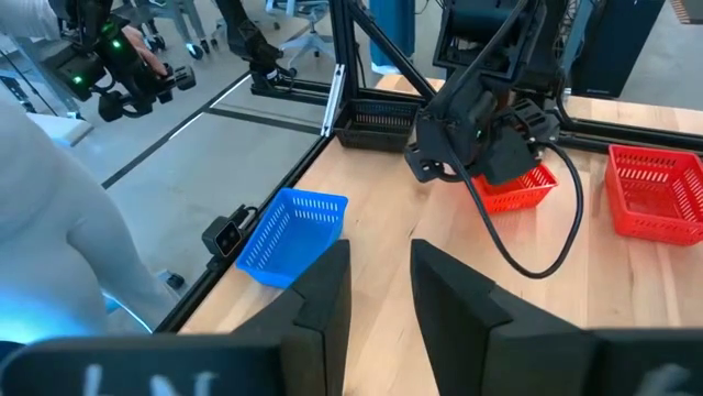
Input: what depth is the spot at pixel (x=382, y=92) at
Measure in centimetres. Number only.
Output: 82.1
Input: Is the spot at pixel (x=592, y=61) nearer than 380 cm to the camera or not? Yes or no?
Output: yes
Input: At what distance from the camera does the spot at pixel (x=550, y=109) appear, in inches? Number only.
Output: 25.5
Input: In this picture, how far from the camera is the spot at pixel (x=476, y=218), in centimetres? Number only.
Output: 55.1
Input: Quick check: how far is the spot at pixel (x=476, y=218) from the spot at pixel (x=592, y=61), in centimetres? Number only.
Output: 229.2
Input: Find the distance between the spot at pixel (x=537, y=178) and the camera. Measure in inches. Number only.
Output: 22.1
